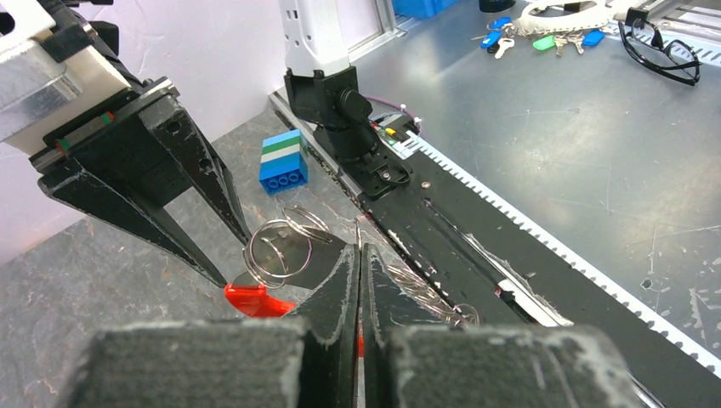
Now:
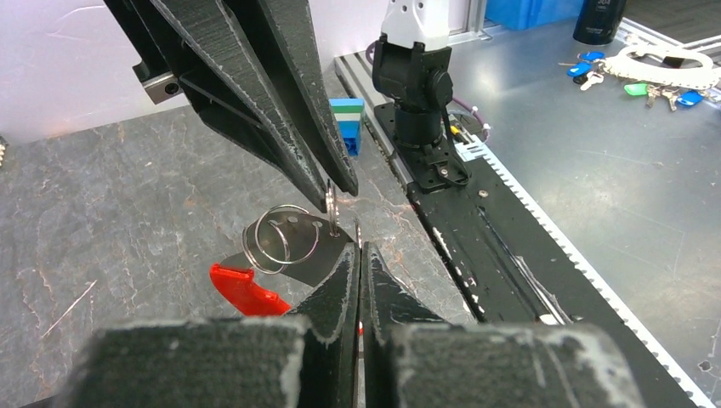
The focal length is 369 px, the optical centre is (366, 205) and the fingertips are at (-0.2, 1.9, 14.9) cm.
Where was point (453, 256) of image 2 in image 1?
[411, 251]
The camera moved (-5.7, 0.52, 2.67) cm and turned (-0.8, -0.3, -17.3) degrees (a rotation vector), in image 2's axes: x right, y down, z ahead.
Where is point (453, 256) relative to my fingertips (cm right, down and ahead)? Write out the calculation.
Match in image 1: (411, 251)
Lens distortion: small
Without the rotation = (411, 251) rotated by (0.8, 0.3, 17.3) degrees = (398, 257)
Shift in x = 398 - 453 = -55 px
Pixels from centre = 398 - 366 = 32 px
Depth = (focal length × move right - pixels from centre × move ahead) / shift = (369 × (-5.7) - 32 × 2.67) / (-55) = (-2103.3 - 85.44) / (-55) = -2188.74 / (-55) = 39.8 cm
Right of the camera = (x - centre x) × depth / focal length = (453 - 366) × 39.8 / 369 = 9.4 cm
Down from the camera = (y - centre y) × depth / focal length = (256 - 205) × 39.8 / 369 = 5.5 cm
From the fingertips = (right, down, depth) - fingertips = (9.4, 5.5, 39.8) - (-0.2, 1.9, 14.9) = (9.6, 3.6, 24.9) cm
Between the fingers? no
